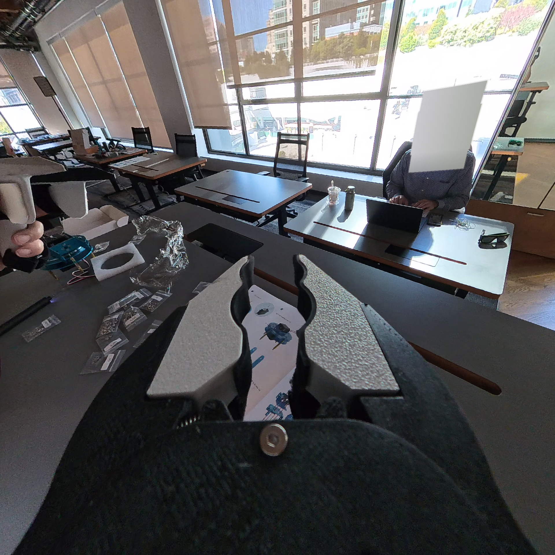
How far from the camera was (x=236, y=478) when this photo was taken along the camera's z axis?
0.04 metres

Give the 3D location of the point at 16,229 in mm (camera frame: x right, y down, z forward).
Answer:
(-302, -55, 269)

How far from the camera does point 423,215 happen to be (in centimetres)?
155.8

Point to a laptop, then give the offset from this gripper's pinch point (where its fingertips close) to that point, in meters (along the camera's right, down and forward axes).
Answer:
(393,214), offset (0.687, -0.356, 1.221)

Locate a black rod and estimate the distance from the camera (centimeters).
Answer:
(24, 312), 51.0 centimeters

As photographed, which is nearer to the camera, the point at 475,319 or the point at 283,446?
the point at 283,446

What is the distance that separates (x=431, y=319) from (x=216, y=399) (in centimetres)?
46.3

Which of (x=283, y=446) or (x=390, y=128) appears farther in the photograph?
(x=390, y=128)

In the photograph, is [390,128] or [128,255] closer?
[128,255]

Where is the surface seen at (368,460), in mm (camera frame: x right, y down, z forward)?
(18, 37, 47)

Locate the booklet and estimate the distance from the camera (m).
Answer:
(270, 345), 0.390 m

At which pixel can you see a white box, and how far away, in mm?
(93, 219), 1615 mm

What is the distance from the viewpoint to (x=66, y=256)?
569mm

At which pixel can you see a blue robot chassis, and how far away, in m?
[69, 249], 0.561 m

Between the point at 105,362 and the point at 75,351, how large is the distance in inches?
3.09

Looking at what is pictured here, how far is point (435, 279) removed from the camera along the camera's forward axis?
1140mm

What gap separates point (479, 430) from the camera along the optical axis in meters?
0.29

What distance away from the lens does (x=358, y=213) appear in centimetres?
168.6

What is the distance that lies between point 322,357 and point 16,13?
920.2 centimetres

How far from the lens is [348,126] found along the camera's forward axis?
10.385 feet

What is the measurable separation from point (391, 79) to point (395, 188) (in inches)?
67.63

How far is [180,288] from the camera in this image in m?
0.54
